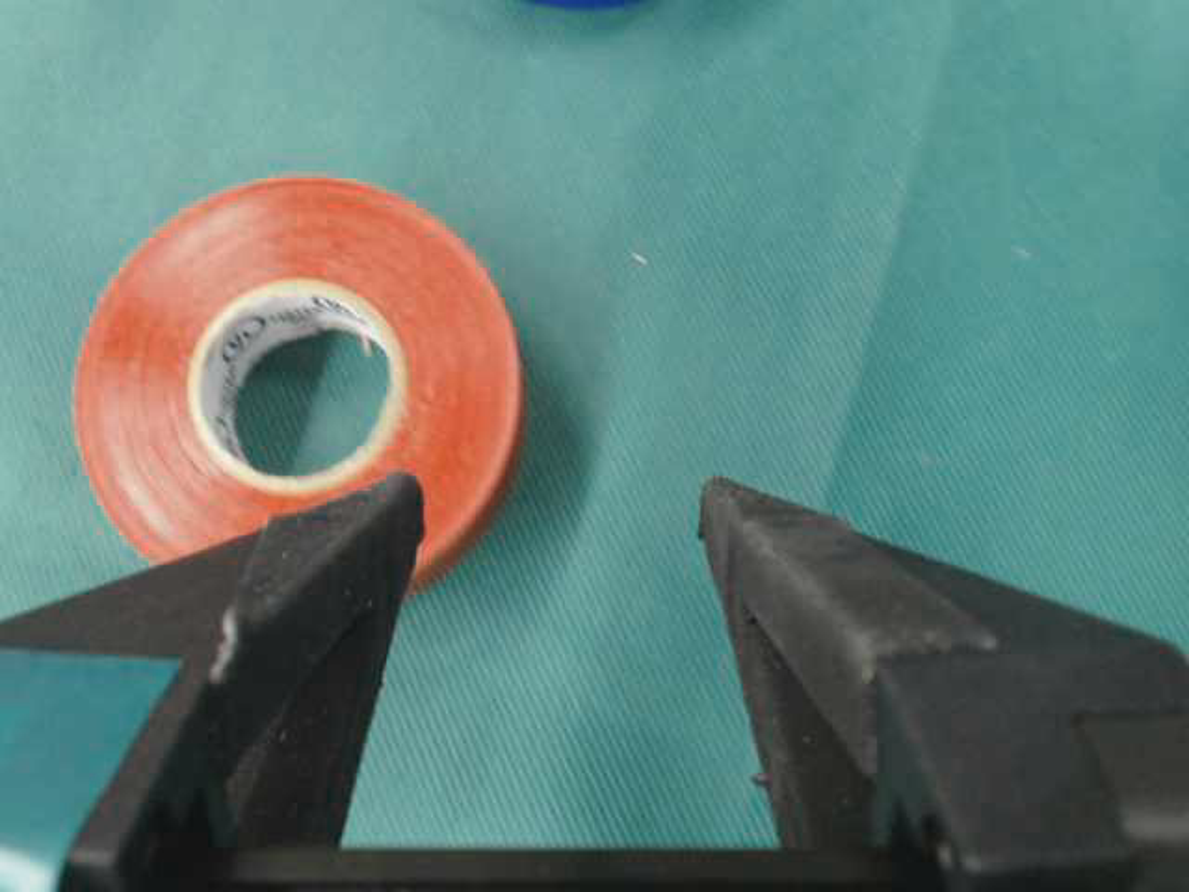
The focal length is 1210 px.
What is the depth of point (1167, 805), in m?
0.079
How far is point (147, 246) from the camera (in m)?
0.198
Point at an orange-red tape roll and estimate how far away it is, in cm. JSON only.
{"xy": [274, 261], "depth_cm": 20.1}
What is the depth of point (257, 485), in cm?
19.2
